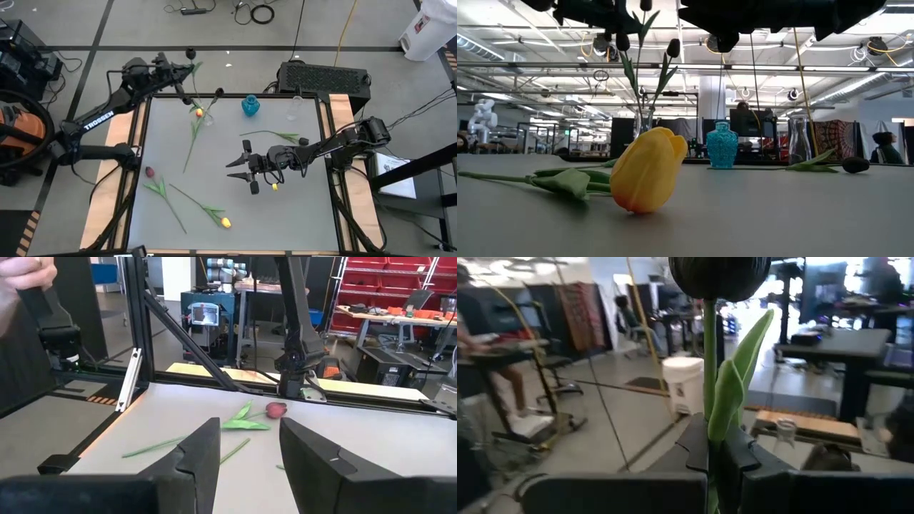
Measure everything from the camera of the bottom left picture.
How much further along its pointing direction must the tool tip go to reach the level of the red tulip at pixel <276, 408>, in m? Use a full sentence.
Along where the gripper points, the separation between its tips and the red tulip at pixel <276, 408> is 0.344 meters.
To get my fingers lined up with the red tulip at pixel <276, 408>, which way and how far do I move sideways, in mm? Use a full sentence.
The lateral shift required before the jaws line up with the red tulip at pixel <276, 408> is 88 millimeters right.
